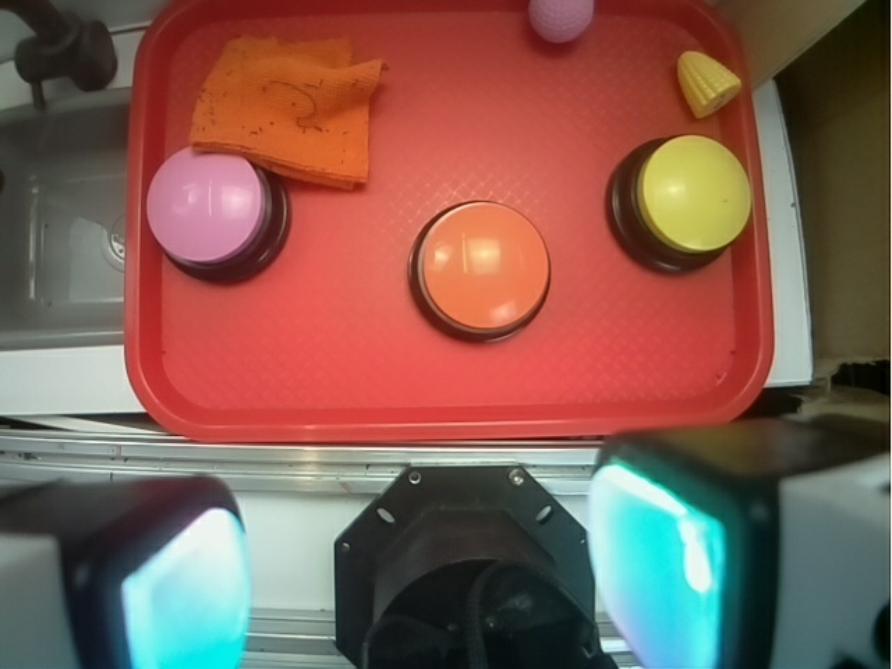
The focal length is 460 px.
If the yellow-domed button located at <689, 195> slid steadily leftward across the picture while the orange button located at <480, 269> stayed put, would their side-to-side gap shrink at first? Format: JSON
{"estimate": "yes"}
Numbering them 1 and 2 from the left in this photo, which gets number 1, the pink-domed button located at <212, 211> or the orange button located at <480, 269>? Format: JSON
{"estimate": "the pink-domed button"}
